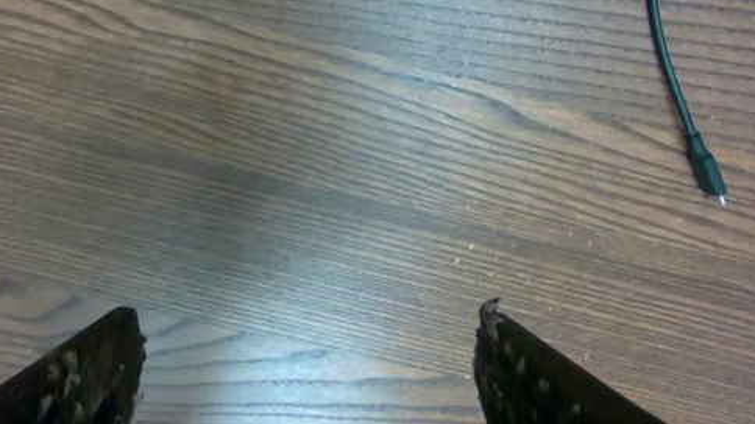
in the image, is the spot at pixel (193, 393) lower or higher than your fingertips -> Lower
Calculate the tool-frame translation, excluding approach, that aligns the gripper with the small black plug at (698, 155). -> Right by 7.9 inches / down by 1.7 inches
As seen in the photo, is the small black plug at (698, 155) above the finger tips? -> Yes
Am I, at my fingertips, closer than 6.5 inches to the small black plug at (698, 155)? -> No
